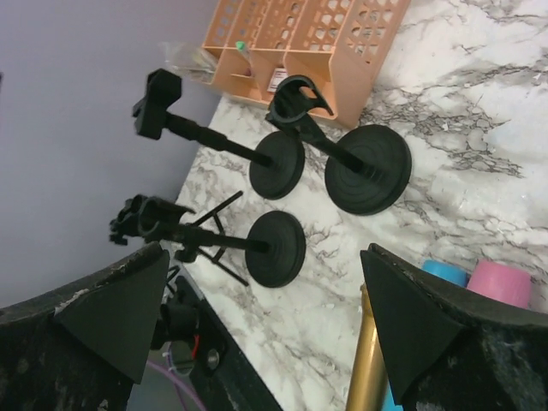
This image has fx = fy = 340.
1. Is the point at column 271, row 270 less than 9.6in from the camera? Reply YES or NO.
NO.
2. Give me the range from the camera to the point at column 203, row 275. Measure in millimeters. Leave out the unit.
616
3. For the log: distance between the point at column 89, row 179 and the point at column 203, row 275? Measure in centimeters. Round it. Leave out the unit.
31
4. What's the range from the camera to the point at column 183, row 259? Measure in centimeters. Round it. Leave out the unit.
40
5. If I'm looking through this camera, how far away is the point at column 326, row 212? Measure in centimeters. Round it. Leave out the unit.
45
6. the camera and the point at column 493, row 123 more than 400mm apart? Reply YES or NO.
NO.
